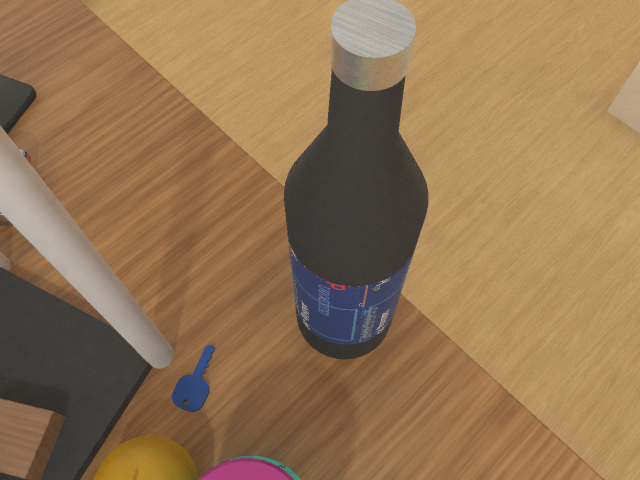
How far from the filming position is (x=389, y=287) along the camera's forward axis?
34.9 centimetres

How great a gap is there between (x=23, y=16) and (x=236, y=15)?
1.139 metres

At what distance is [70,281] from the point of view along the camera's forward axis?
307mm

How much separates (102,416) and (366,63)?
34.1 cm

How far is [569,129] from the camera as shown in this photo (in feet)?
4.970

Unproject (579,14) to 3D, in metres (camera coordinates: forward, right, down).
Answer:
(1.692, 0.731, -0.635)

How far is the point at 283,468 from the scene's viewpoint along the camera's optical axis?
1.155 ft

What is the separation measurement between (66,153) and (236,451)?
0.311 metres

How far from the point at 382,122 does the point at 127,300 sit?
198 mm

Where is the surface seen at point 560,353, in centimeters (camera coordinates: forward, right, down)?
(125.8, 50.4, 23.8)

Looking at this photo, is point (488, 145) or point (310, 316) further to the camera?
point (488, 145)

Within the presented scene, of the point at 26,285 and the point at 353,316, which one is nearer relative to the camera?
the point at 353,316

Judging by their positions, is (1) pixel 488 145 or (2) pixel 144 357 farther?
(1) pixel 488 145

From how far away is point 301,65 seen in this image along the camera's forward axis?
1610 millimetres

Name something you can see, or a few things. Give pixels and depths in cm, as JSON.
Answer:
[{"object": "bottle", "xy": [357, 188], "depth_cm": 27.1}]

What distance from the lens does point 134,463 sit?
1.227 ft

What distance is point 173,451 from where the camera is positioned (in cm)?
38.9

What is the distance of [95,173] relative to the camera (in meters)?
0.541
